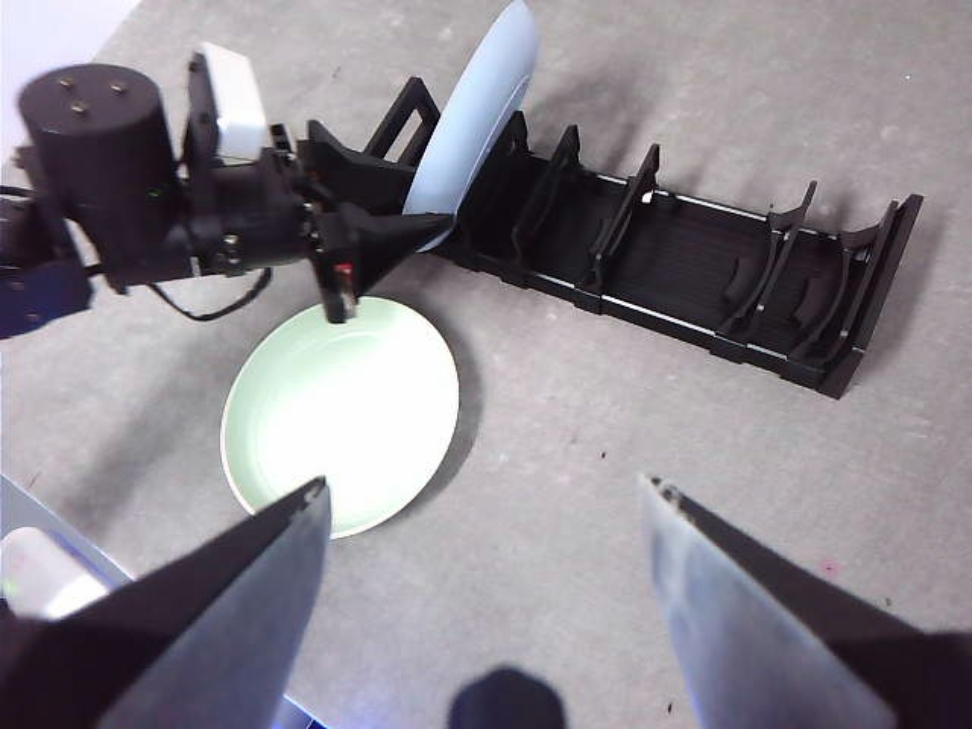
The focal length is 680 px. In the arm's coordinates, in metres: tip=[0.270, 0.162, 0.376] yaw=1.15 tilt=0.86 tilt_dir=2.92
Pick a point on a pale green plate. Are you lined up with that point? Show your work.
Pale green plate: pixel (343, 410)
Spot straight below the gripper: (612, 643)
Gap right in the image ≈ -0.206 m
Gap up in the image ≈ 0.175 m
Image right, in the arm's axes = (cos(yaw), sin(yaw)) = (cos(1.15), sin(1.15)) = (0.408, 0.913)
Image up, in the arm's axes = (-sin(yaw), cos(yaw)) = (-0.913, 0.408)
Move = gap right × image right + gap up × image up = -0.206 × (0.408, 0.913) + 0.175 × (-0.913, 0.408) = (-0.244, -0.117) m
Goal = tip + move = (0.270, 0.162) + (-0.244, -0.117) = (0.026, 0.045) m
Length of the move = √((-0.244)² + (-0.117)²) = 0.271 m
Lined up (within 0.02 m)? 0.271 ≥ 0.02, so no
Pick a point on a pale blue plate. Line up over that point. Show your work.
Pale blue plate: pixel (479, 108)
Spot straight below the gripper: (612, 643)
Gap right in the image ≈ -0.052 m
Gap up in the image ≈ 0.295 m
Image right, in the arm's axes = (cos(yaw), sin(yaw)) = (cos(1.15), sin(1.15)) = (0.408, 0.913)
Image up, in the arm's axes = (-sin(yaw), cos(yaw)) = (-0.913, 0.408)
Move = gap right × image right + gap up × image up = -0.052 × (0.408, 0.913) + 0.295 × (-0.913, 0.408) = (-0.291, 0.073) m
Goal = tip + move = (0.270, 0.162) + (-0.291, 0.073) = (-0.021, 0.235) m
Length of the move = √((-0.291)² + 0.073²) = 0.300 m
Lined up before the move (within 0.02 m)? 0.300 ≥ 0.02, so no
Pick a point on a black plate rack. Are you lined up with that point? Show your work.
Black plate rack: pixel (714, 258)
Spot straight below the gripper: (612, 643)
Gap right in the image ≈ 0.096 m
Gap up in the image ≈ 0.272 m
Image right, in the arm's axes = (cos(yaw), sin(yaw)) = (cos(1.15), sin(1.15)) = (0.408, 0.913)
Image up, in the arm's axes = (-sin(yaw), cos(yaw)) = (-0.913, 0.408)
Move = gap right × image right + gap up × image up = 0.096 × (0.408, 0.913) + 0.272 × (-0.913, 0.408) = (-0.209, 0.199) m
Goal = tip + move = (0.270, 0.162) + (-0.209, 0.199) = (0.061, 0.361) m
Length of the move = √((-0.209)² + 0.199²) = 0.289 m
Lined up (within 0.02 m)? 0.289 ≥ 0.02, so no
